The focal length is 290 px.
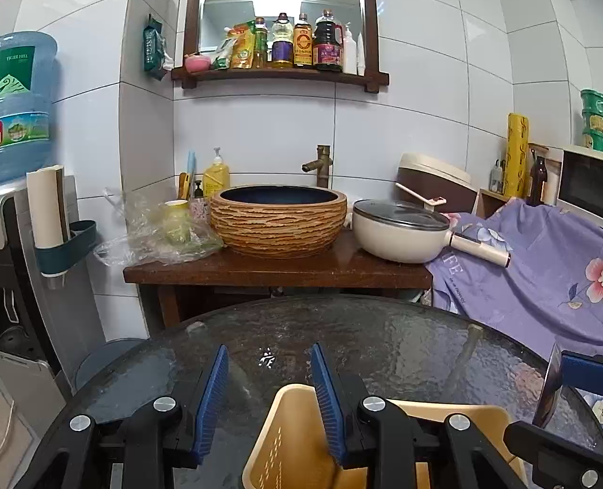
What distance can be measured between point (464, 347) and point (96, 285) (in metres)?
0.93

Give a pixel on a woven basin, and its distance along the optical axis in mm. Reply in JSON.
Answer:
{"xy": [278, 221], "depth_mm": 657}

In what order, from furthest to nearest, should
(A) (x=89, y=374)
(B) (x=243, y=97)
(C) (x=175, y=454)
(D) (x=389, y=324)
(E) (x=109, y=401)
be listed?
(B) (x=243, y=97), (A) (x=89, y=374), (D) (x=389, y=324), (E) (x=109, y=401), (C) (x=175, y=454)

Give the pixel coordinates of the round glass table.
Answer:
[367, 335]

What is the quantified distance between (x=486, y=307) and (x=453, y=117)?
803 mm

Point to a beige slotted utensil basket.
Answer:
(300, 486)

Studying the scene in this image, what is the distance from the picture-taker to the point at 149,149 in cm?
76.2

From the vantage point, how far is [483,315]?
2.046 ft

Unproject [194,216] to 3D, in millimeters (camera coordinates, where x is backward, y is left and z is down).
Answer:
(-799, 307, -85)

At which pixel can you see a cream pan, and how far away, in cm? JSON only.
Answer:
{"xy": [405, 235], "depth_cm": 67.7}

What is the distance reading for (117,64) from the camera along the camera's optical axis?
515 mm

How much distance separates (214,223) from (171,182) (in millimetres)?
371

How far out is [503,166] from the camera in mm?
1010

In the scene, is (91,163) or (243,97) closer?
(91,163)

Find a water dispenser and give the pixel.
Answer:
(2, 240)

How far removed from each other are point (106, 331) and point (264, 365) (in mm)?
698

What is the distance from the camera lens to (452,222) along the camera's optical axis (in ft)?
2.61

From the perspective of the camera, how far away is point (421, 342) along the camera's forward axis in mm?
432

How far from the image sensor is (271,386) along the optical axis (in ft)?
1.10

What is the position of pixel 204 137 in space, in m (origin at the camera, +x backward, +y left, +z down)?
(-0.974, 0.345, -0.402)

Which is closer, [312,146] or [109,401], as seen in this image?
[109,401]

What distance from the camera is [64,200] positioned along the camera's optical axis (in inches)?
17.91
